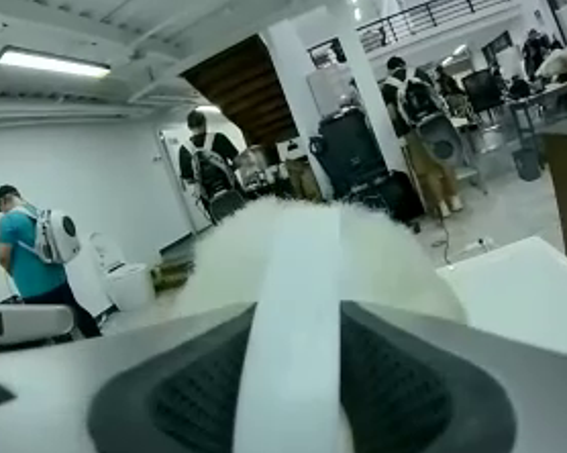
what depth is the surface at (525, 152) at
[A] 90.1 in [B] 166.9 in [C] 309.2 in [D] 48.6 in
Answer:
A
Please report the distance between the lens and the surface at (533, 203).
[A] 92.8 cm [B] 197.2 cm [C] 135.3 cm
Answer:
B
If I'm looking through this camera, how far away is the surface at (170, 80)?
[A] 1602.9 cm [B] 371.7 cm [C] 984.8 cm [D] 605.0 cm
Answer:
B
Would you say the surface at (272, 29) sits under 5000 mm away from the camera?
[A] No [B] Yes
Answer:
B
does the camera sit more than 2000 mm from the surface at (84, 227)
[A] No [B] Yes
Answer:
B
